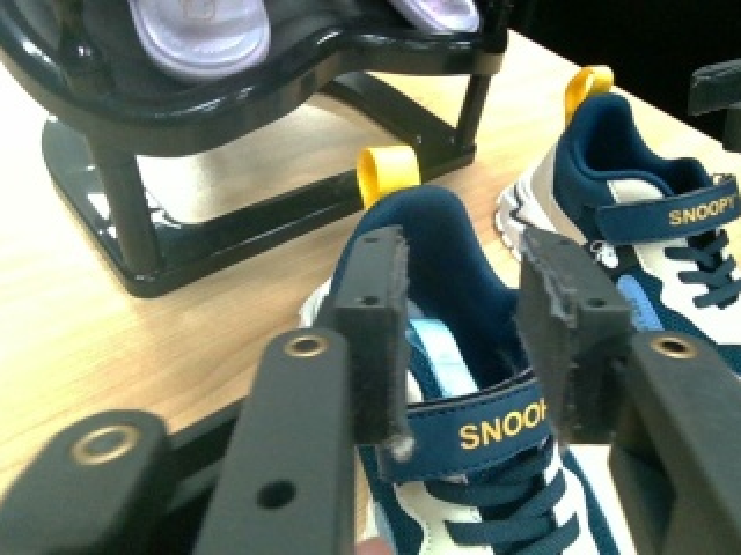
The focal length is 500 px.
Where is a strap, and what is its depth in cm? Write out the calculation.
Position in the image: (684, 213)
Edge pixels: (602, 231), (740, 200)
Size in the image = sqrt((740 - 602)^2 + (231 - 200)^2) = 141 px
True size ≈ 7.0 cm
Depth = focal length * true size / size in the image = 500 * 7.0 / 141 = 24.8 cm
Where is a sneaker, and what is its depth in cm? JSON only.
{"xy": [640, 204], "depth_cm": 24.7}
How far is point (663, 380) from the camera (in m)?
0.069
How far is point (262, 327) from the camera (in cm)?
25.8
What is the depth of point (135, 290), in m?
0.252
